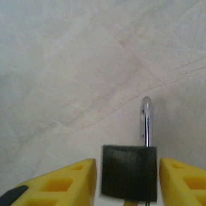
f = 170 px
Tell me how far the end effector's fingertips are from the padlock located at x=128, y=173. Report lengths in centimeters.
0.8
